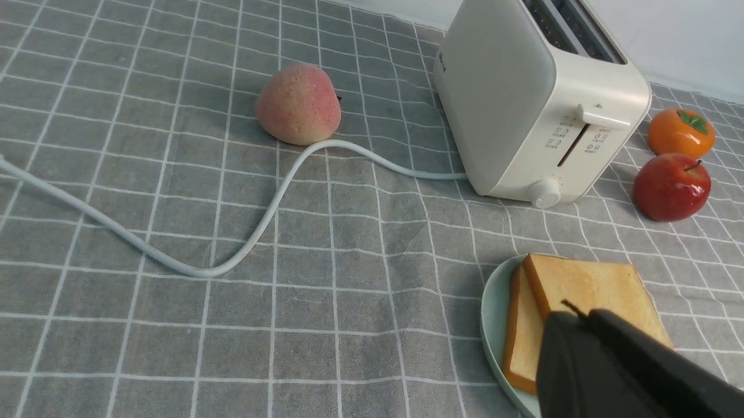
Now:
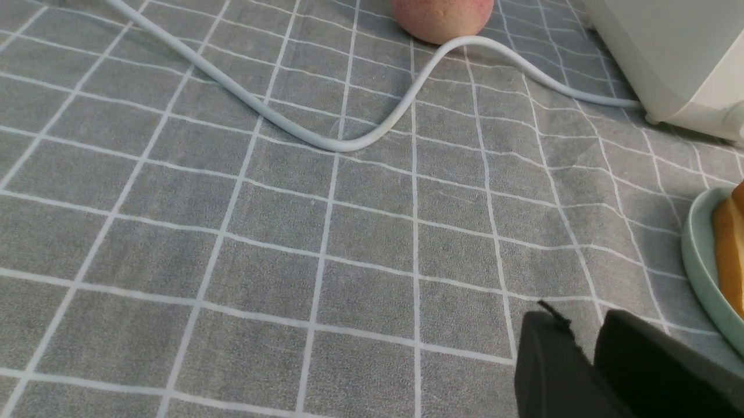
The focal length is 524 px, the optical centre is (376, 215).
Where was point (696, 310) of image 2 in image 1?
[481, 369]
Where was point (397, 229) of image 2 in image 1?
[258, 341]
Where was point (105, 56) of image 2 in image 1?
[6, 216]
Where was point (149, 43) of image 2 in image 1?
[43, 197]
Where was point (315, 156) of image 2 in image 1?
[191, 284]
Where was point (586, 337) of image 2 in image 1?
[392, 411]
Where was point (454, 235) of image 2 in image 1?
[303, 336]
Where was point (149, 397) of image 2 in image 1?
out of view
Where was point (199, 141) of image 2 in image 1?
[93, 291]
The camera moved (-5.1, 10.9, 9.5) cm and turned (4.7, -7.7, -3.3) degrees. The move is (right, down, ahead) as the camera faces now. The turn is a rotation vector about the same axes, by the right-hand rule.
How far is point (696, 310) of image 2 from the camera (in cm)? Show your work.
In image 1: (481, 369)
Lens distortion: small
Without the rotation = (481, 369) rotated by (-4.7, 7.7, 3.3) degrees = (550, 432)
Parallax in x = 550 - 696 = -146 px
Pixels from centre = 550 - 376 = 174 px
Depth = (focal length * move right - pixels from centre * move ahead) / parallax = (524 * (-5.1) - 174 * 9.5) / (-146) = (-2672.4 - 1653) / (-146) = -4325.4 / (-146) = 29.6 cm
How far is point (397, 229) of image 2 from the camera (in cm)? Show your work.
In image 1: (258, 341)
Lens distortion: small
Without the rotation = (258, 341) rotated by (-4.7, 7.7, 3.3) degrees = (320, 379)
Parallax in y = 379 - 229 = 150 px
Pixels from centre = 379 - 215 = 164 px
Depth = (focal length * move down - pixels from centre * move ahead) / parallax = (524 * 10.9 - 164 * 9.5) / 150 = (5711.6 - 1558) / 150 = 4153.6 / 150 = 27.7 cm
